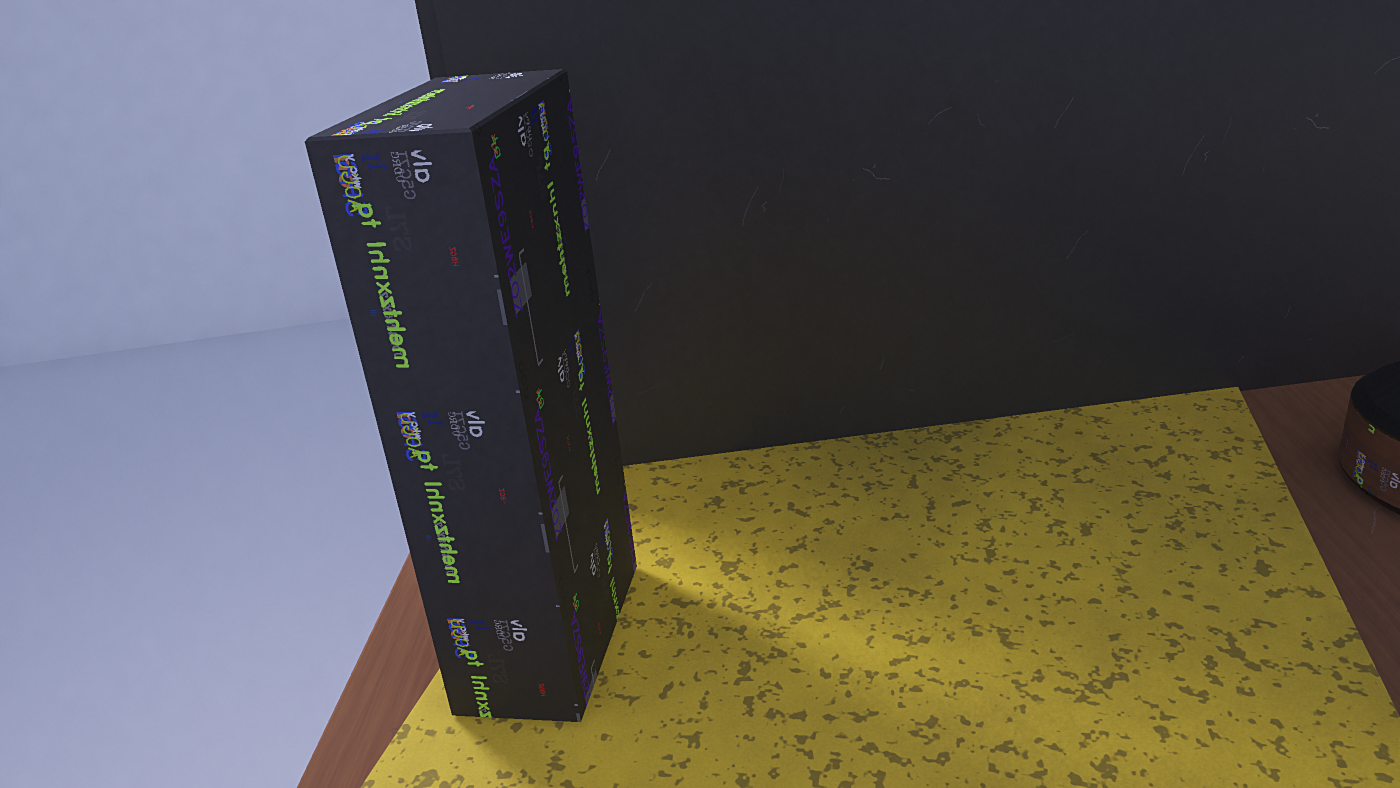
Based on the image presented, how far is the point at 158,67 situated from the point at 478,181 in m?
3.256

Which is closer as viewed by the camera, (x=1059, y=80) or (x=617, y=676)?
(x=617, y=676)

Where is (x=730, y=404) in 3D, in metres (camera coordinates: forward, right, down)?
(0.447, 0.013, 0.005)

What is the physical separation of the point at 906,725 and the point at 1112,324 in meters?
0.227

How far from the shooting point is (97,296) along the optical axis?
3229 mm

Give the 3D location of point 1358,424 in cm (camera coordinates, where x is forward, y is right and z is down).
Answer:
(38.5, 24.5, 1.1)

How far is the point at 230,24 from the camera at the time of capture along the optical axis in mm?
2969

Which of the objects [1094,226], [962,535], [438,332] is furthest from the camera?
[1094,226]

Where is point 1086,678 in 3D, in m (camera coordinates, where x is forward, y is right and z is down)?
(0.313, 0.117, 0.086)

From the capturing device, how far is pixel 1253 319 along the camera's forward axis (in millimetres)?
455

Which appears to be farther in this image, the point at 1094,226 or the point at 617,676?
the point at 1094,226

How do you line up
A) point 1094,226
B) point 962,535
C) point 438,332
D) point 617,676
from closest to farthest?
point 438,332 → point 617,676 → point 962,535 → point 1094,226

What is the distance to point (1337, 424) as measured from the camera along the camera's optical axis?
43.7 centimetres

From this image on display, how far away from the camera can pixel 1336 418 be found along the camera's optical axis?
442 mm

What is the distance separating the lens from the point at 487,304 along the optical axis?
0.838 ft

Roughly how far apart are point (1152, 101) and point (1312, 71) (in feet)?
0.214

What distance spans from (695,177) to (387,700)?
0.219 metres

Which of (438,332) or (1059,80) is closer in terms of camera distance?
(438,332)

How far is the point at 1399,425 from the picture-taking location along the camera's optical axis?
36.7cm

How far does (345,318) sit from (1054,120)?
325.4 cm

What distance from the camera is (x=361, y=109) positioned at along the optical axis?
122.98 inches

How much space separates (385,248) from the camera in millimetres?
253

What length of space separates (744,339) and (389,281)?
0.202 metres
